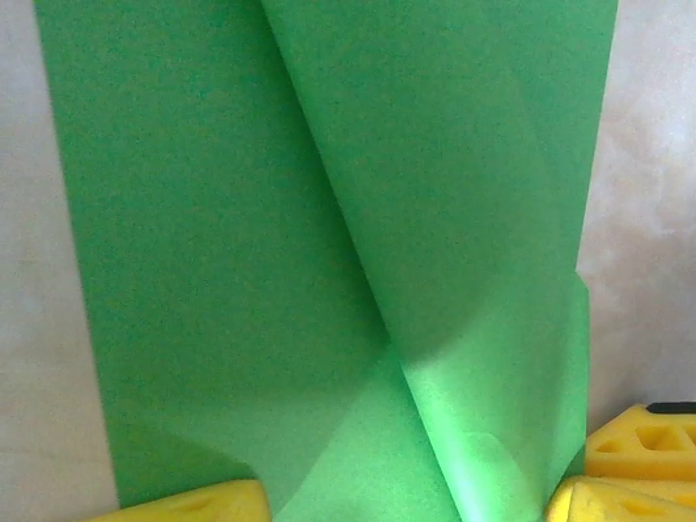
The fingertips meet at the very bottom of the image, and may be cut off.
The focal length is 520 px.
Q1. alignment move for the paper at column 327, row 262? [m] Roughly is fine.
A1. Left 0.01 meters / up 0.04 meters.

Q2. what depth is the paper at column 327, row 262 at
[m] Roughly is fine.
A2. 0.09 meters.

